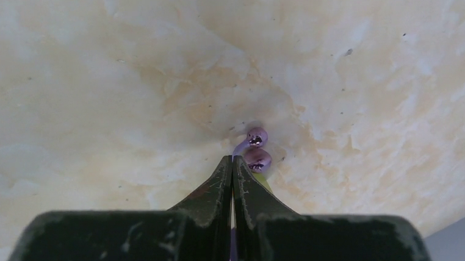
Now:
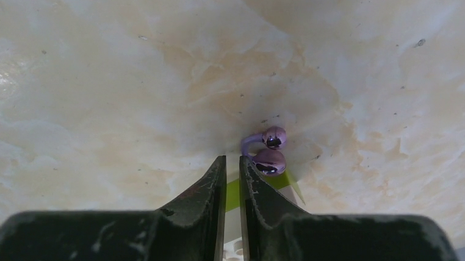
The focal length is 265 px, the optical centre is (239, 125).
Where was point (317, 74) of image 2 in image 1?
[271, 83]
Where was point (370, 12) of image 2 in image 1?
[306, 30]
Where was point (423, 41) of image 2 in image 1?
[351, 50]
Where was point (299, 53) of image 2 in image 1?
[254, 66]
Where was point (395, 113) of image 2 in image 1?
[342, 113]
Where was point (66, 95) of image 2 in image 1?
[49, 117]
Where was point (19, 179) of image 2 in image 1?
out of view
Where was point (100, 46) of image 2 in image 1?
[82, 70]
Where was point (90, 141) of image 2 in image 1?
[71, 161]
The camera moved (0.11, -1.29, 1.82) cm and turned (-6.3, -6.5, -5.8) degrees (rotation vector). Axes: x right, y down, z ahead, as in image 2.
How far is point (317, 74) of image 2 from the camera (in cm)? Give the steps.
Match in image 1: (271, 83)
Lens distortion: small
With the camera's turn undone = (271, 83) rotated by (6.3, 6.5, 5.8) degrees = (309, 56)
Parallax in y = 56 - 74 = -18 px
Pixels from centre = 56 - 125 = -69 px
Depth = (focal length * move down - pixels from centre * move ahead) / parallax = (265 * (-1.29) - (-69) * 1.82) / (-18) = (-341.85 - (-125.58)) / (-18) = -216.27 / (-18) = 12.0 cm
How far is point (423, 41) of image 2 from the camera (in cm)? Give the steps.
Match in image 1: (351, 50)
Lens distortion: small
With the camera's turn undone = (351, 50) rotated by (6.3, 6.5, 5.8) degrees = (403, 26)
Parallax in x = 403 - 423 = -20 px
Pixels from centre = 403 - 239 = 164 px
Depth = (focal length * move right - pixels from centre * move ahead) / parallax = (265 * 0.11 - 164 * 1.82) / (-20) = (29.15 - 298.48) / (-20) = -269.33 / (-20) = 13.5 cm
